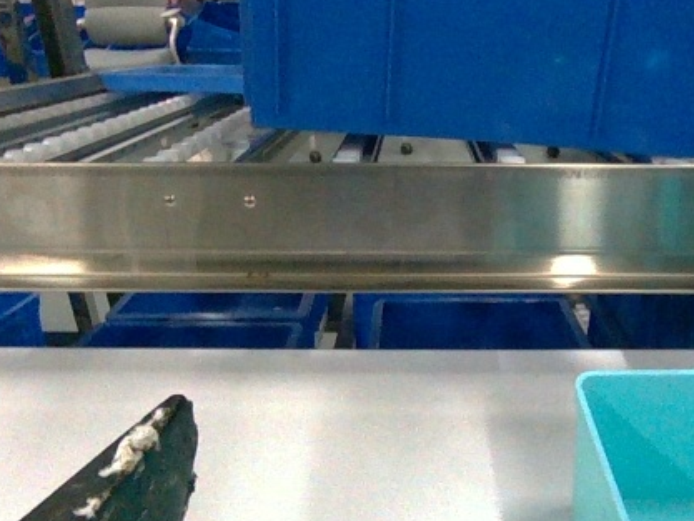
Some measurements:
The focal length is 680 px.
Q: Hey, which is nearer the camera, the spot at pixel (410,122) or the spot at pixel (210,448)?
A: the spot at pixel (210,448)
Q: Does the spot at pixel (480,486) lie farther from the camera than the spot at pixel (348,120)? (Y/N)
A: N
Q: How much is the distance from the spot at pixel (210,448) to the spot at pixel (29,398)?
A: 16.3cm
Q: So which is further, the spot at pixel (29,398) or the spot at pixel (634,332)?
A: the spot at pixel (634,332)
